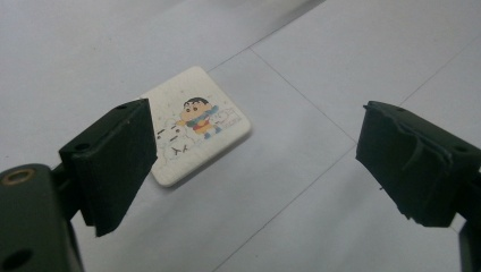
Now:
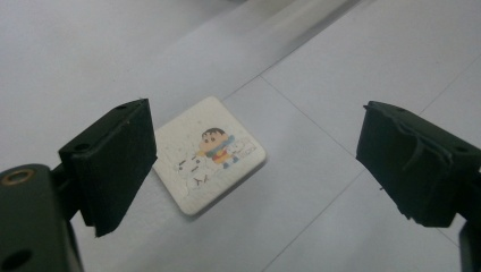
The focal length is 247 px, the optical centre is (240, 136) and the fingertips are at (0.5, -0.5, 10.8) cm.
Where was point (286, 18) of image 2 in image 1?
out of view
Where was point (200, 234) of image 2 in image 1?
[176, 206]
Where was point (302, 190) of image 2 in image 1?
[287, 164]
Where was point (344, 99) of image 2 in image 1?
[337, 74]
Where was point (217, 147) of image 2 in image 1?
[199, 117]
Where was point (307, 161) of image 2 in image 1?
[295, 135]
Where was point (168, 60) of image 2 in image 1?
[153, 30]
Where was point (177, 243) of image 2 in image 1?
[151, 214]
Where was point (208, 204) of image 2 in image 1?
[186, 175]
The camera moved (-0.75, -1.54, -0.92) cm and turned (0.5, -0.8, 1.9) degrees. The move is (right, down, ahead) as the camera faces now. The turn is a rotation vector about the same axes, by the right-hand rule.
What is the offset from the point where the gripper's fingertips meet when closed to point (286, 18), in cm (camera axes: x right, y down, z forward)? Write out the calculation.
In image 1: out of view, so can't triangulate
Depth by eye ~ 20.2 cm
Right of the camera = (x - centre x) * depth / focal length = (286 - 240) * 20.2 / 247 = 3.8 cm
Down from the camera = (y - centre y) * depth / focal length = (18 - 136) * 20.2 / 247 = -9.7 cm
From the fingertips = (right, down, depth) - fingertips = (3.8, -9.7, 20.2) - (0.5, -0.5, 10.8) = (3.3, -9.2, 9.4) cm
Between the fingers? no
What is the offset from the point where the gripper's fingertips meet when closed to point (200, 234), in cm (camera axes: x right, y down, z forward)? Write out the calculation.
In image 1: (176, 206)
Lens distortion: small
Without the rotation = (176, 206) rotated by (-0.5, 0.8, -1.9) degrees = (182, 210)
Shift in y = 210 - 234 = -24 px
Pixels from centre = 210 - 136 = 74 px
Depth = (focal length * move down - pixels from centre * move ahead) / shift = (247 * (-1.54) - 74 * (-0.92)) / (-24) = (-380.38 - (-68.08)) / (-24) = -312.3 / (-24) = 13.0 cm
Right of the camera = (x - centre x) * depth / focal length = (200 - 240) * 13.0 / 247 = -2.1 cm
Down from the camera = (y - centre y) * depth / focal length = (234 - 136) * 13.0 / 247 = 5.2 cm
From the fingertips = (right, down, depth) - fingertips = (-2.1, 5.2, 13.0) - (0.5, -0.5, 10.8) = (-2.6, 5.7, 2.2) cm
Between the fingers? no
